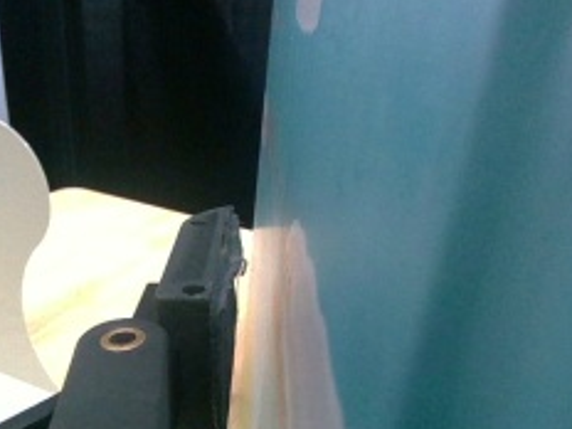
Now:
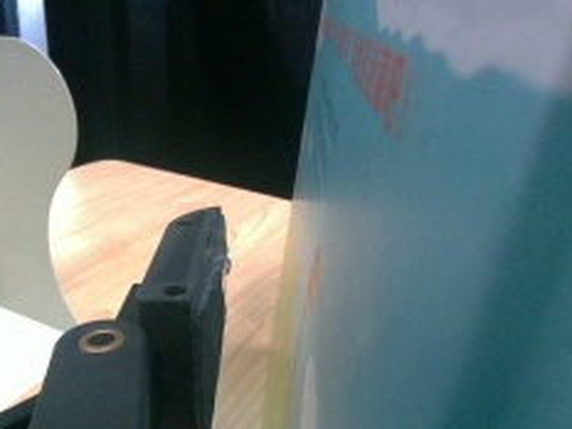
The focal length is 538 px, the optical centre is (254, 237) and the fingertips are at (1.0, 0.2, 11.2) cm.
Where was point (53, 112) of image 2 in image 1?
[22, 178]
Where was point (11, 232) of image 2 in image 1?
out of view
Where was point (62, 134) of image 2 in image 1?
[33, 198]
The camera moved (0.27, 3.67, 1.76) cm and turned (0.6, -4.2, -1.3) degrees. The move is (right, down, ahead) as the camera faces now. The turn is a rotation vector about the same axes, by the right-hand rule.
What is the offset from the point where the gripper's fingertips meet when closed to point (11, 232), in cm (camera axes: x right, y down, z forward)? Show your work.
Same point in image 1: out of view, so can't triangulate
Estimated depth ≈ 32.4 cm
Right of the camera = (x - centre x) · depth / focal length = (11 - 254) · 32.4 / 538 = -14.6 cm
Down from the camera = (y - centre y) · depth / focal length = (232 - 237) · 32.4 / 538 = -0.3 cm
From the fingertips = (right, down, depth) - fingertips = (-14.6, -0.3, 32.4) - (1.0, 0.2, 11.2) = (-15.6, -0.5, 21.2) cm
Between the fingers? no
